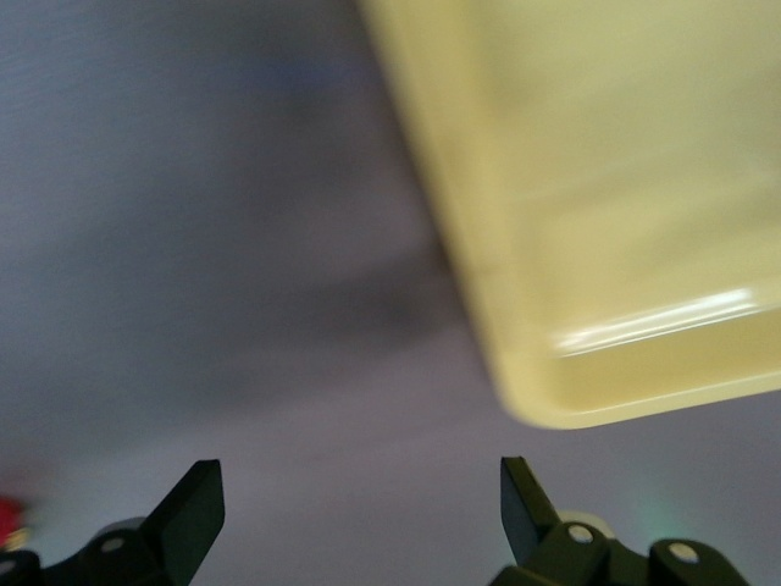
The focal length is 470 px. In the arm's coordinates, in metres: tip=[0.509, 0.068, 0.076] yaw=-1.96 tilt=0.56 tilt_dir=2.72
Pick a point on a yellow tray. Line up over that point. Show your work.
Yellow tray: at (594, 141)
Where the gripper would land: (371, 315)
Offset right in the picture ≈ 0.085 m
Offset up in the picture ≈ 0.085 m
Picture right, in the arm's axes = (cos(yaw), sin(yaw)) = (cos(-1.96), sin(-1.96)) = (-0.379, -0.925)
Picture up, in the arm's axes = (-sin(yaw), cos(yaw)) = (0.925, -0.379)
Move = offset right × picture right + offset up × picture up = 0.085 × (-0.379, -0.925) + 0.085 × (0.925, -0.379) = (0.046, -0.111) m
Goal = tip + move = (0.509, 0.068) + (0.046, -0.111) = (0.555, -0.043) m
Distance to move = √(0.046² + (-0.111)²) = 0.120 m
Lined up before the move (within 0.02 m)? 0.120 ≥ 0.02, so no
